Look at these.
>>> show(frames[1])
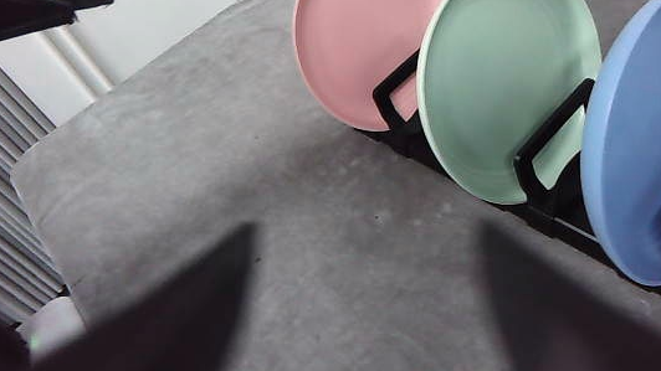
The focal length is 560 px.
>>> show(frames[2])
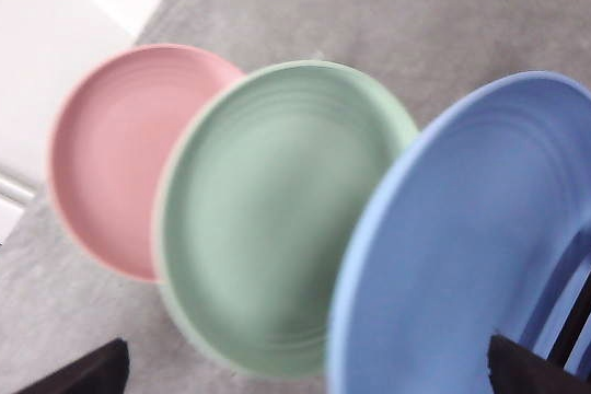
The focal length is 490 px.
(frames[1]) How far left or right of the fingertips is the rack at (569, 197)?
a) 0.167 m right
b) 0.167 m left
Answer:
a
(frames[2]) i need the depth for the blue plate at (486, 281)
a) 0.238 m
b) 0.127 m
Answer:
a
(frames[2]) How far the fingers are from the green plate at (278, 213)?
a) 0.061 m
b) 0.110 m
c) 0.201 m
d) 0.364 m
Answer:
c
